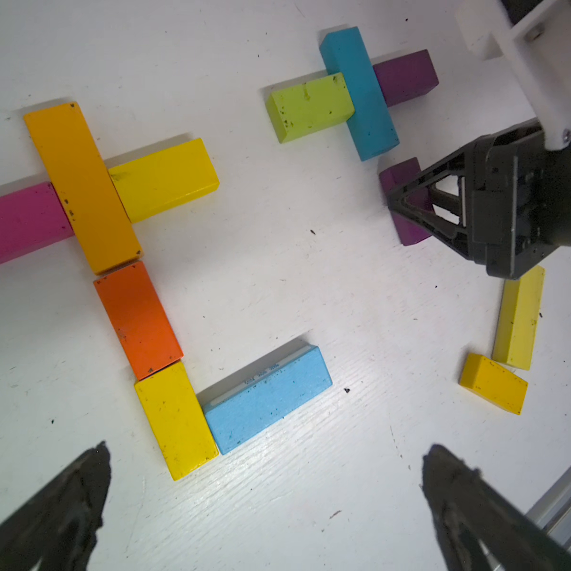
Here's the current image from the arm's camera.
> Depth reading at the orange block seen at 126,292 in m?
About 0.188 metres
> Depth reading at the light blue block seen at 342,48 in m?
About 0.242 metres
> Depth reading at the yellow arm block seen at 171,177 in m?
About 0.199 metres
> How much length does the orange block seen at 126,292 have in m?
About 0.060 metres
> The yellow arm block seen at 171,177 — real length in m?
About 0.059 metres
